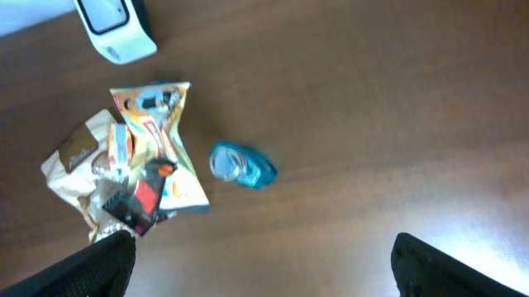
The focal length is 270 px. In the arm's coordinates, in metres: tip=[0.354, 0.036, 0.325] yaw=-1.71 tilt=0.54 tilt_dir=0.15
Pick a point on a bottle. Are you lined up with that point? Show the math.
Bottle: pixel (240, 165)
Going straight down, the gripper lands at: (297, 187)
Error right in the picture ≈ -0.050 m
Error up in the picture ≈ 0.031 m
Picture right, in the arm's axes = (cos(yaw), sin(yaw)) = (cos(-1.71), sin(-1.71)) = (-0.139, -0.990)
Picture up, in the arm's axes = (-sin(yaw), cos(yaw)) = (0.990, -0.139)
Move = error right · picture right + error up · picture up = -0.050 · (-0.139, -0.990) + 0.031 · (0.990, -0.139) = (0.038, 0.045) m
Target = tip + move = (0.354, 0.036) + (0.038, 0.045) = (0.392, 0.081) m
Length of the move = √(0.038² + 0.045²) = 0.059 m
Lined up (within 0.02 m)? 0.059 ≥ 0.02, so no
